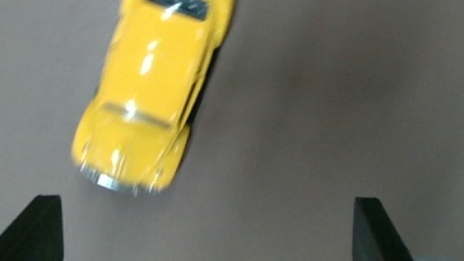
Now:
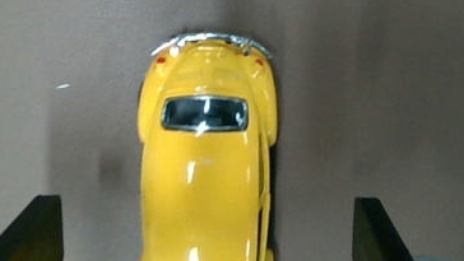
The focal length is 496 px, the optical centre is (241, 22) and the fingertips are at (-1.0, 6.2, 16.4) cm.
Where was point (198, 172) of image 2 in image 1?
[156, 40]
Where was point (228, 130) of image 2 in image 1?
[189, 18]
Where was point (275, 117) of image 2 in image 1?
[226, 27]
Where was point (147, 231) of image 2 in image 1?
[105, 74]
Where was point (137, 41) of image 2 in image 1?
out of view
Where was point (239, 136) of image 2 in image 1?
[194, 25]
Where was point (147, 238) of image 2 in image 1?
[103, 80]
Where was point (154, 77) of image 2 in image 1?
out of view
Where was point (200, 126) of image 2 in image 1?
[169, 9]
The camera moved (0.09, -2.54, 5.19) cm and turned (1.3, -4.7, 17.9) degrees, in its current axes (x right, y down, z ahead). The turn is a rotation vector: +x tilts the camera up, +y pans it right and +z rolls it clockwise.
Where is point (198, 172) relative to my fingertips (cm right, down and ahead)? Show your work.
In image 1: (156, 40)
Lens distortion: small
Corrected for the turn = (156, 40) rotated by (-1.3, 4.7, -17.9) degrees = (208, 70)
Disparity in y = 70 - 172 = -102 px
Pixels from centre = 70 - 22 = 48 px
Depth = (focal length × move down - pixels from centre × move ahead) / disparity = (496 × (-2.54) - 48 × 5.19) / (-102) = (-1259.84 - 249.12) / (-102) = -1508.96 / (-102) = 14.8 cm
Right of the camera = (x - centre x) × depth / focal length = (198 - 241) × 14.8 / 496 = -1.3 cm
Down from the camera = (y - centre y) × depth / focal length = (172 - 22) × 14.8 / 496 = 4.5 cm
Offset = (right, down, depth) - fingertips = (-1.3, 4.5, 14.8) - (-1.0, 6.2, 16.4) = (-0.3, -1.7, -1.6) cm
Would the fingertips close on that exact spot? no
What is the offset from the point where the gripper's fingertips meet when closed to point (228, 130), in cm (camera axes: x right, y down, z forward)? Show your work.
In image 1: (189, 18)
Lens distortion: small
Corrected for the turn = (189, 18) rotated by (-1.3, 4.7, -17.9) degrees = (232, 39)
Disparity in y = 39 - 130 = -91 px
Pixels from centre = 39 - 22 = 17 px
Depth = (focal length × move down - pixels from centre × move ahead) / disparity = (496 × (-2.54) - 17 × 5.19) / (-91) = (-1259.84 - 88.23) / (-91) = -1348.07 / (-91) = 14.8 cm
Right of the camera = (x - centre x) × depth / focal length = (228 - 241) × 14.8 / 496 = -0.4 cm
Down from the camera = (y - centre y) × depth / focal length = (130 - 22) × 14.8 / 496 = 3.2 cm
Offset = (right, down, depth) - fingertips = (-0.4, 3.2, 14.8) - (-1.0, 6.2, 16.4) = (0.6, -3.0, -1.6) cm
Would the fingertips close on that exact spot? no
